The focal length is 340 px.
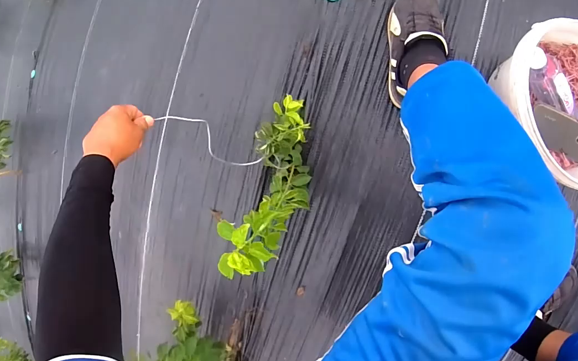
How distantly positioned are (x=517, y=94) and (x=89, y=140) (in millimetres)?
556

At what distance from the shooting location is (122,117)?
1.305 feet

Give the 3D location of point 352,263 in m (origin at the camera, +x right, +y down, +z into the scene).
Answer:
(0.130, 0.167, 0.670)

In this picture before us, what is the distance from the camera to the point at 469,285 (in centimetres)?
21.0

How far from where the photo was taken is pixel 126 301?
0.922 meters

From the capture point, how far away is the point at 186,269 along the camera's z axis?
77.6 centimetres

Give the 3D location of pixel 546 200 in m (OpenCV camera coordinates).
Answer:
(0.182, 0.006, 0.190)

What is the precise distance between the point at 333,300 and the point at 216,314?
0.976ft

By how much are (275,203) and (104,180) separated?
0.249 meters

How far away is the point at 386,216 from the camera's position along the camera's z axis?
25.47 inches

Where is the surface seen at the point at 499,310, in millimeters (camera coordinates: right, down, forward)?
(155, 88, 199)

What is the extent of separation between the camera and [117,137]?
0.369 meters

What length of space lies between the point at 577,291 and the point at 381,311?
22.74 inches

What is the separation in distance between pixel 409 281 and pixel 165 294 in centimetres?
74.1

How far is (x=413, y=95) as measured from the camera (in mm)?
374

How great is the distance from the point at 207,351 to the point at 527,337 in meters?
0.612

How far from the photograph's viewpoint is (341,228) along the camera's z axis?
66.7cm

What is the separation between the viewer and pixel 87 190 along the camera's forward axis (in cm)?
31.3
